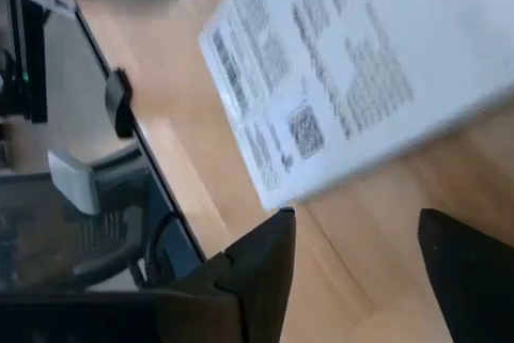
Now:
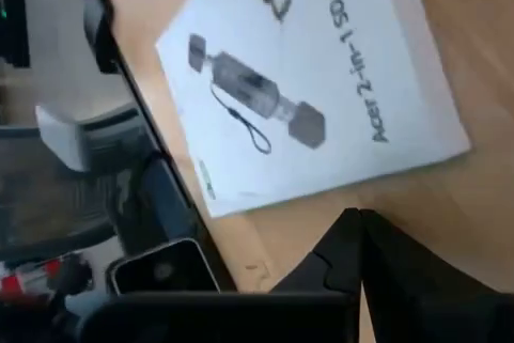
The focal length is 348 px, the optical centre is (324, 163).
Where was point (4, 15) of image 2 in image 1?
[26, 79]
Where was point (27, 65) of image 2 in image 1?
[44, 120]
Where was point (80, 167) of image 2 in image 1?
[91, 210]
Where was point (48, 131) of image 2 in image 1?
[60, 176]
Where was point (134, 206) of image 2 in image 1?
[154, 265]
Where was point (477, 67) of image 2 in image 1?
[419, 187]
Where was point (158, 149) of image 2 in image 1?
[173, 210]
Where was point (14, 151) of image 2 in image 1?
[24, 193]
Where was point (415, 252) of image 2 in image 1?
on the gripper
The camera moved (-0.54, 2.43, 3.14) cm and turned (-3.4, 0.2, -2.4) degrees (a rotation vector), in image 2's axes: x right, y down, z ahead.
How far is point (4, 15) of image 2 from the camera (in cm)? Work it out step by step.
In image 1: (26, 79)
Lens distortion: small
Corrected for the turn = (26, 79) rotated by (3.4, -0.2, 2.4) degrees = (23, 44)
Parallax in y = 44 - 15 = 29 px
Pixels from centre = 44 - 163 = -119 px
Depth = (focal length · move down - pixels from centre · move ahead) / parallax = (348 · 2.43 - (-119) · 3.14) / 29 = (845.64 - (-373.66)) / 29 = 1219.3 / 29 = 42.0 cm
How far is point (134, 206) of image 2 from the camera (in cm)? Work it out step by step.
In image 1: (154, 265)
Lens distortion: small
Corrected for the turn = (154, 265) rotated by (3.4, -0.2, 2.4) degrees = (151, 236)
Parallax in y = 236 - 206 = 30 px
Pixels from centre = 236 - 163 = 73 px
Depth = (focal length · move down - pixels from centre · move ahead) / parallax = (348 · 2.43 - 73 · 3.14) / 30 = (845.64 - 229.22) / 30 = 616.42 / 30 = 20.5 cm
